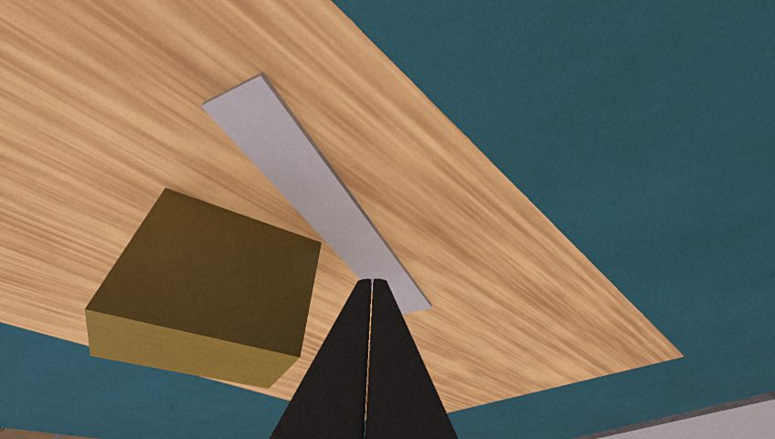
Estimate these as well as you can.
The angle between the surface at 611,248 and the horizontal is 0 degrees.
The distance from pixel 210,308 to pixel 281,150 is 68 millimetres.
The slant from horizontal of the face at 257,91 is 0 degrees.
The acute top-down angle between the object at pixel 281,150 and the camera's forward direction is 26 degrees.
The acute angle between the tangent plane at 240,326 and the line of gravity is 0 degrees.
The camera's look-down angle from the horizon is 43 degrees.
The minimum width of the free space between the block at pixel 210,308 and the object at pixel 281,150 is 5 millimetres.
